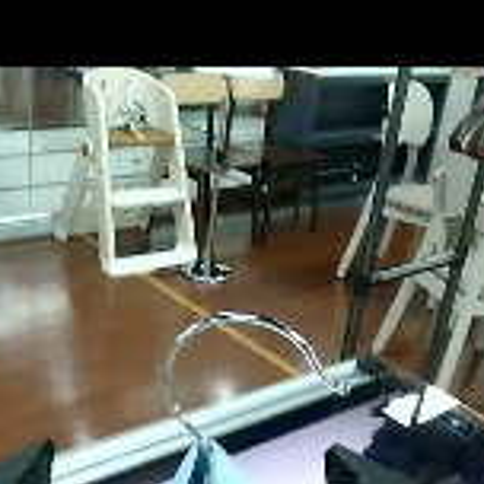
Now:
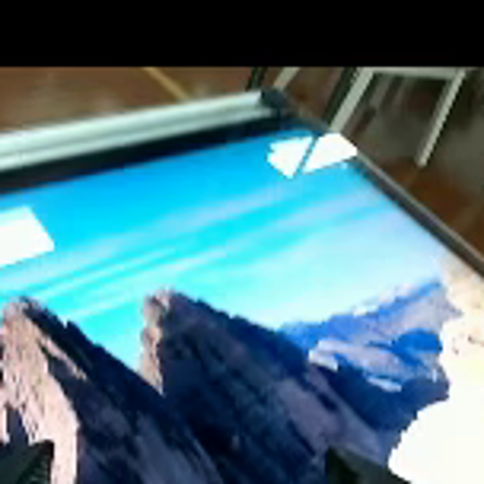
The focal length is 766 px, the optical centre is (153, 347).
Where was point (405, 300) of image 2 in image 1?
out of view
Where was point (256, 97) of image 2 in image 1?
[352, 365]
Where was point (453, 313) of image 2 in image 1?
out of view
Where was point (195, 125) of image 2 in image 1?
[295, 402]
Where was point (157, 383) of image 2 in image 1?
out of view
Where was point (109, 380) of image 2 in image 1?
out of view
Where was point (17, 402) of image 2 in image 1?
out of view
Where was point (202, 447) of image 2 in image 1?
out of view
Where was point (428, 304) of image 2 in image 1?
out of view
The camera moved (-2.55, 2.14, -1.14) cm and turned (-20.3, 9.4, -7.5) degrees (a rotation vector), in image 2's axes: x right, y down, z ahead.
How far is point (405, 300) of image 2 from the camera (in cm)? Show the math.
Match in image 1: out of view, so can't triangulate
Estimated depth ≈ 104.4 cm
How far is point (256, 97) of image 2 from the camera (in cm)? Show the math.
Match in image 1: (352, 365)
Lens distortion: small
Without the rotation = (352, 365) rotated by (20.3, -9.4, 7.5) degrees = (242, 107)
Parallax in x = 242 - 256 = -14 px
Pixels from centre = 242 - 153 = 89 px
Depth = (focal length * move right - pixels from centre * move ahead) / parallax = (766 * (-2.55) - 89 * (-1.14)) / (-14) = (-1953.3 - (-101.46)) / (-14) = -1851.84 / (-14) = 132.3 cm
